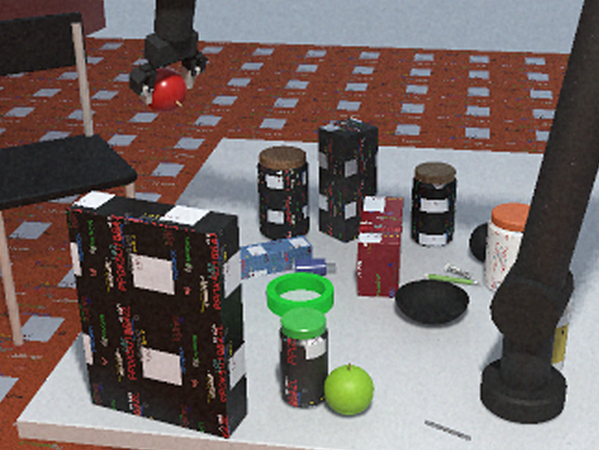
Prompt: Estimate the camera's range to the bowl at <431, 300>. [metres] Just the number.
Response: 1.40

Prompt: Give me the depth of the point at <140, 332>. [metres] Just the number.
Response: 1.11

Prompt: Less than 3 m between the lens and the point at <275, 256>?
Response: Yep.

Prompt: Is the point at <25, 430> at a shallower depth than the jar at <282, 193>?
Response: Yep.

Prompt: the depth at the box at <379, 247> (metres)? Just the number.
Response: 1.39

